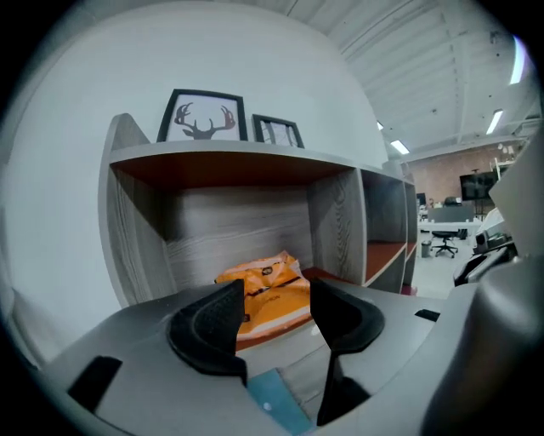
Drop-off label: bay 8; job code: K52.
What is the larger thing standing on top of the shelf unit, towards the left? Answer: A framed picture of antlers
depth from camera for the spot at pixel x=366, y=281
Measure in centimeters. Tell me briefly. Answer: I'd estimate 19.7 centimetres.
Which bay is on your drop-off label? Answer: Bay 8
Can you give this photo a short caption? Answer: Gripper facing a shelf in an office
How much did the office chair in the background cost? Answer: I can't tell the chair's price from a photo.
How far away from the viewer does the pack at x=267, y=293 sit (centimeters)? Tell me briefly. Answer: About 13.0 centimetres.
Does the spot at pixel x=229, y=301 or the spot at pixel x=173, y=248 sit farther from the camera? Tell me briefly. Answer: Probably the spot at pixel x=173, y=248.
